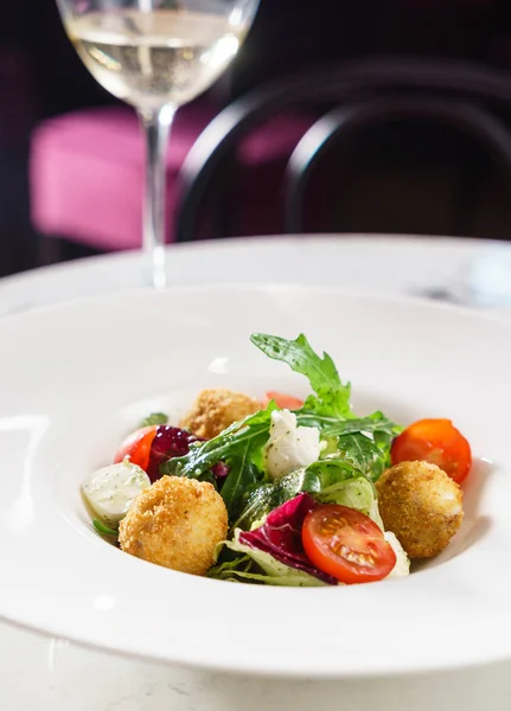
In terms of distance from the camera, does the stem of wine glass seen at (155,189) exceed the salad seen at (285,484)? yes
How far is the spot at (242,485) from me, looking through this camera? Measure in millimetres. 612 mm
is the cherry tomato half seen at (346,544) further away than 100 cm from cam no
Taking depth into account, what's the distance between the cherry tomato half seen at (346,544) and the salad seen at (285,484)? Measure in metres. 0.050 m
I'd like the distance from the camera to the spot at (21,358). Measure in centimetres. 66.1 cm
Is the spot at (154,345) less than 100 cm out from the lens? yes
